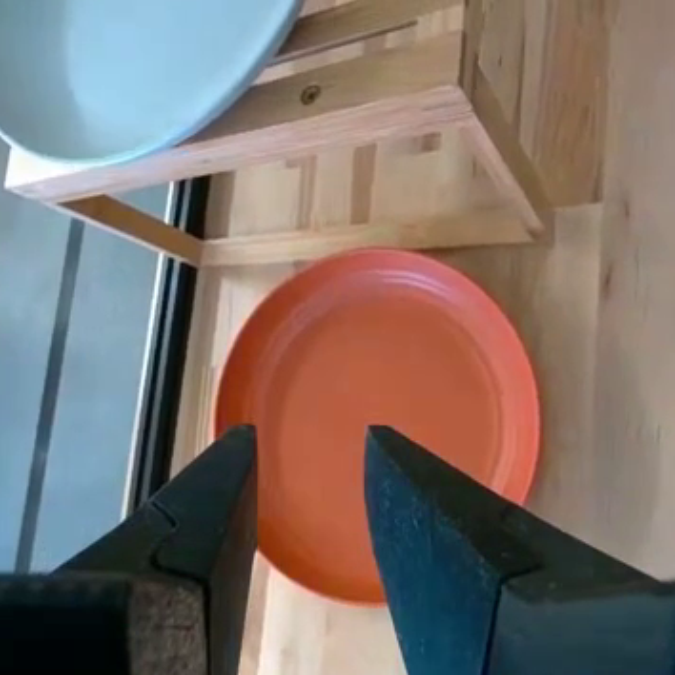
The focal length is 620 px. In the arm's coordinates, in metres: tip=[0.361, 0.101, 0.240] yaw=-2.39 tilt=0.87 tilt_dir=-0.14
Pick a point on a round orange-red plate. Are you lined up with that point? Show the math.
Round orange-red plate: pixel (378, 344)
Spot straight below the gripper: (587, 500)
Error right in the picture ≈ -0.099 m
Error up in the picture ≈ 0.095 m
Picture right, in the arm's axes = (cos(yaw), sin(yaw)) = (cos(-2.39), sin(-2.39)) = (-0.731, -0.683)
Picture up, in the arm's axes = (-sin(yaw), cos(yaw)) = (0.683, -0.731)
Move = error right · picture right + error up · picture up = -0.099 · (-0.731, -0.683) + 0.095 · (0.683, -0.731) = (0.137, -0.002) m
New position = tip + move = (0.361, 0.101) + (0.137, -0.002) = (0.498, 0.099) m
Distance to move = √(0.137² + (-0.002)²) = 0.137 m
Lined up (within 0.02 m)? 0.137 ≥ 0.02, so no
